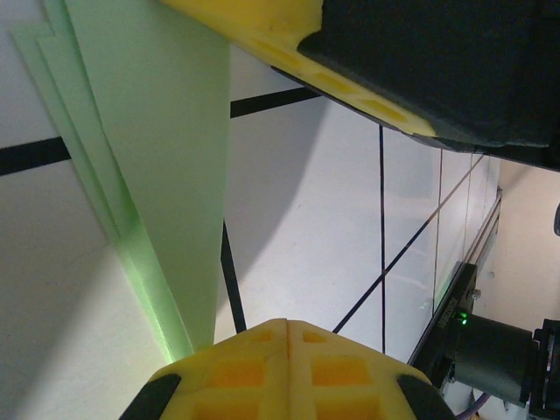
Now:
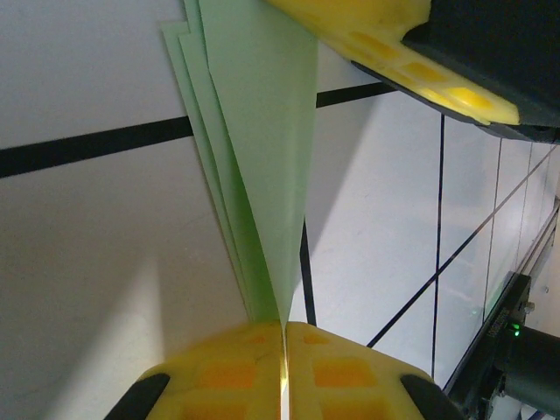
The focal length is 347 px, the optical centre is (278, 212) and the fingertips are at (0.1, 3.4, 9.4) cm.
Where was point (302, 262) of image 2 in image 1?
[228, 282]
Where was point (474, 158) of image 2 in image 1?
[417, 155]
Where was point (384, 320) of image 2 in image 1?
[335, 321]
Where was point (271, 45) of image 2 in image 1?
[169, 50]
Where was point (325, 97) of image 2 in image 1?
[245, 105]
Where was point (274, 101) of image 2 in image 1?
[178, 113]
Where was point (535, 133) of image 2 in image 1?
[455, 144]
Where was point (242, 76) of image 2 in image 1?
[132, 87]
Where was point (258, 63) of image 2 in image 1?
[153, 71]
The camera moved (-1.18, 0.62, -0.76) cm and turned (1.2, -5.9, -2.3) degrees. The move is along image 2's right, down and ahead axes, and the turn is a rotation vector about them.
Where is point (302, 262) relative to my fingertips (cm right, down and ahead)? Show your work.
Same point in image 1: (228, 282)
Lens distortion: small
Corrected for the turn = (228, 282) rotated by (-1.2, 5.9, 2.3) degrees = (261, 288)
Disparity in x = 261 - 302 = -41 px
Pixels from centre = 261 - 278 = -17 px
Depth = (focal length * move right - pixels from centre * move ahead) / disparity = (347 * (-1.18) - (-17) * (-0.76)) / (-41) = (-409.46 - 12.92) / (-41) = -422.38 / (-41) = 10.3 cm
Right of the camera = (x - centre x) * depth / focal length = (302 - 278) * 10.3 / 347 = 0.7 cm
Down from the camera = (y - centre y) * depth / focal length = (262 - 212) * 10.3 / 347 = 1.5 cm
From the fingertips = (right, down, depth) - fingertips = (0.7, 1.5, 10.3) - (0.1, 3.4, 9.4) = (0.6, -1.9, 0.9) cm
Between the fingers? no
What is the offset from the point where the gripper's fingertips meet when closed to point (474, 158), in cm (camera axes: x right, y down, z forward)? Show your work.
Same point in image 1: (417, 155)
Lens distortion: small, but the point shifts too little to triangulate reliably
Depth: about 19.8 cm
Right of the camera = (x - centre x) * depth / focal length = (474 - 278) * 19.8 / 347 = 11.2 cm
Down from the camera = (y - centre y) * depth / focal length = (158 - 212) * 19.8 / 347 = -3.1 cm
From the fingertips = (right, down, depth) - fingertips = (11.2, -3.1, 19.8) - (0.1, 3.4, 9.4) = (11.1, -6.5, 10.4) cm
Between the fingers? no
